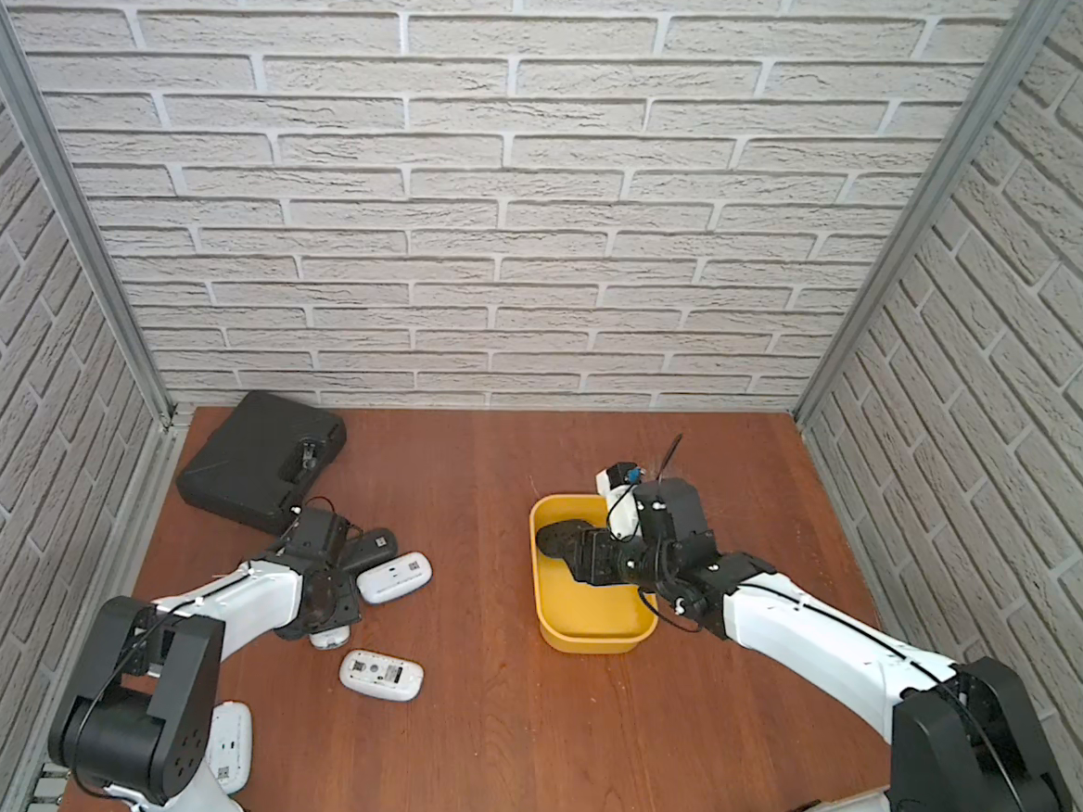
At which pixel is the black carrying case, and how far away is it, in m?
(254, 468), 1.070 m
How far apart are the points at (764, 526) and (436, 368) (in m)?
0.609
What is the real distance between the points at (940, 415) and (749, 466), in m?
0.293
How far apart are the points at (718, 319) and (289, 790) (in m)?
0.960
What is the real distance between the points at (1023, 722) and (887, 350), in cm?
75.0
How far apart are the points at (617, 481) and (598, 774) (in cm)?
36.7
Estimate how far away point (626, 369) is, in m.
1.202
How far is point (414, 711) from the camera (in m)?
0.885
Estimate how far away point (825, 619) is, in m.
0.552
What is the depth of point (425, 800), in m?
0.817
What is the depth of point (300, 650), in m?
0.932
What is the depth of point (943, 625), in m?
0.918
